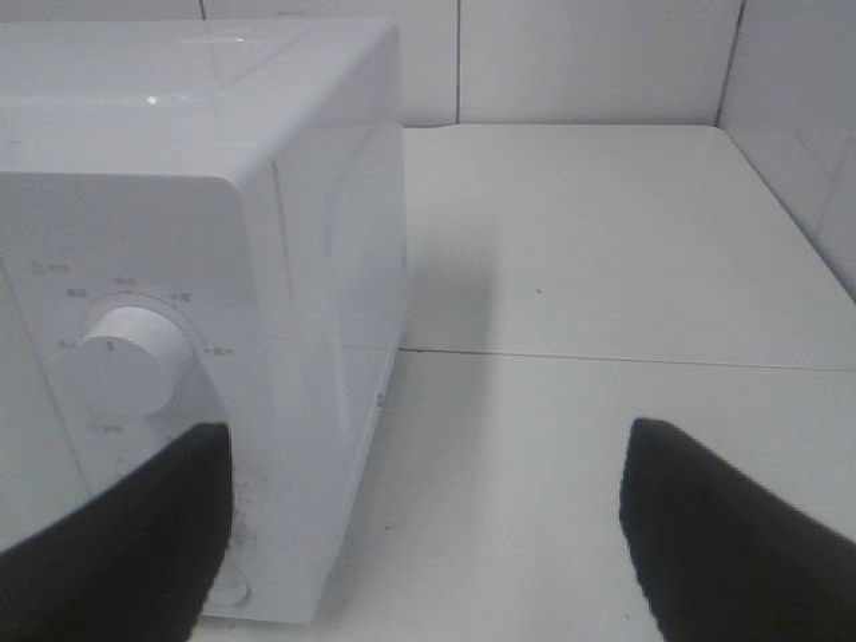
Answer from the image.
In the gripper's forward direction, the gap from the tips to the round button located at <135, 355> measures 11.0 cm.
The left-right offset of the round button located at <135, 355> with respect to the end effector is 9.8 cm to the left.
